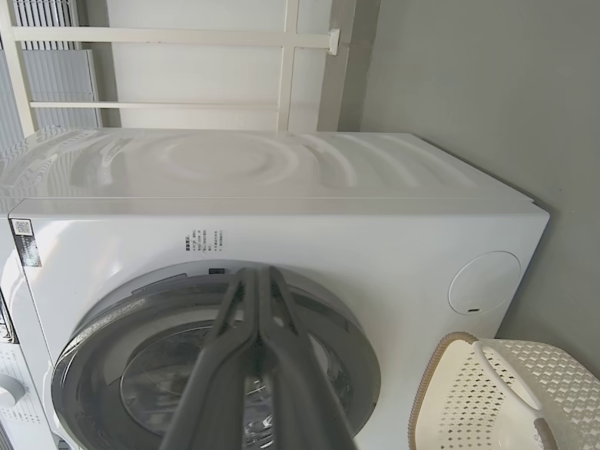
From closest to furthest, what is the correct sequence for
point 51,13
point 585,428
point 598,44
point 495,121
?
point 585,428, point 598,44, point 495,121, point 51,13

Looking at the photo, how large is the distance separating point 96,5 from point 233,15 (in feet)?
1.281

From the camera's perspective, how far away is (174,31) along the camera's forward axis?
3.308 feet

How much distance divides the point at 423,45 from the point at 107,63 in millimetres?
857

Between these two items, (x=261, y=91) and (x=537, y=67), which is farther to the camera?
(x=261, y=91)

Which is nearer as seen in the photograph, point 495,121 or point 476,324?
point 476,324

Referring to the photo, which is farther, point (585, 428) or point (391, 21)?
point (391, 21)

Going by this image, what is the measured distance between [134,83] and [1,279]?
84.1 cm

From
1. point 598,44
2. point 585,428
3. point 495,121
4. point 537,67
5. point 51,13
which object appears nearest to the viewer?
point 585,428

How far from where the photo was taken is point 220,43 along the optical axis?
1053 millimetres

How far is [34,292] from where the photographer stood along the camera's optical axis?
1.383 ft

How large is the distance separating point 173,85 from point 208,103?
0.393 ft

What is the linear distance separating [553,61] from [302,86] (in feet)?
2.575

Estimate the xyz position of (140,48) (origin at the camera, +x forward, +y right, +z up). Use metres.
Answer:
(1.030, -0.461, 0.515)

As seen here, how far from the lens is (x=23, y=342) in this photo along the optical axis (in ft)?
1.471

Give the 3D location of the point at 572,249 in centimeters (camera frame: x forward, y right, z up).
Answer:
(52.1, 34.1, -3.0)

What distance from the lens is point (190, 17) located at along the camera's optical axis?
102.7cm

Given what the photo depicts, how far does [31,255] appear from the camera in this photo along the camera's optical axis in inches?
15.73

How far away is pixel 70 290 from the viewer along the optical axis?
423 mm

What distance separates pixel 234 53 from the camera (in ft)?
3.598

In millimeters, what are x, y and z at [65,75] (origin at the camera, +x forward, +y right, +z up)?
(1030, -702, 451)

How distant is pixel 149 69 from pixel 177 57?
0.305 ft

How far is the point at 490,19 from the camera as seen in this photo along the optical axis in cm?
64.8
